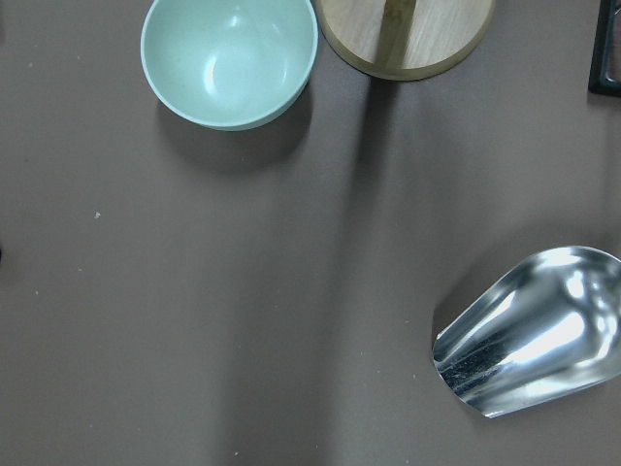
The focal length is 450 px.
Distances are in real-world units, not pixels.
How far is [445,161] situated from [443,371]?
0.540 ft

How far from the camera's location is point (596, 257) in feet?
1.006

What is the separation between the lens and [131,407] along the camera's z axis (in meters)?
0.365

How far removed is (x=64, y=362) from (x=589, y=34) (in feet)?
1.677

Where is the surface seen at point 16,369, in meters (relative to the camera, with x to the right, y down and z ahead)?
(-0.249, 0.116, 0.377)

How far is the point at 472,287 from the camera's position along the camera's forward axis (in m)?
0.352

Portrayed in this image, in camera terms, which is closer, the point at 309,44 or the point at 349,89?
the point at 309,44

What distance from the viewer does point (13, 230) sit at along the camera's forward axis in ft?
1.283

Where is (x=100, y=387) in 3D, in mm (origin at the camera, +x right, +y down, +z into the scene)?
(-174, 129, 369)

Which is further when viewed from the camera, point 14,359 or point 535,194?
point 14,359

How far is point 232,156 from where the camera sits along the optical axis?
38.1cm

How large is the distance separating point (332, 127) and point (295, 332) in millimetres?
171

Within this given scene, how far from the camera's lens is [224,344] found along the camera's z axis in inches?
14.33

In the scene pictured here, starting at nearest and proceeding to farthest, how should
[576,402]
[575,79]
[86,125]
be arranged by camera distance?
[576,402], [575,79], [86,125]

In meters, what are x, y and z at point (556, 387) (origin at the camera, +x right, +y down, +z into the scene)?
(0.174, 0.111, 0.318)

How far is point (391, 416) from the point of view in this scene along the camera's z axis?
0.346 meters

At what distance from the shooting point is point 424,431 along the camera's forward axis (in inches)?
13.50

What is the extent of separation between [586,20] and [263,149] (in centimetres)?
28.6

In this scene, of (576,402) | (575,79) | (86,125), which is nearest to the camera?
(576,402)

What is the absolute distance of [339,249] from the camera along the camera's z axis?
0.364 m

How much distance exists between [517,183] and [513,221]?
3.1 cm

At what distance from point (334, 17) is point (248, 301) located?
0.808ft
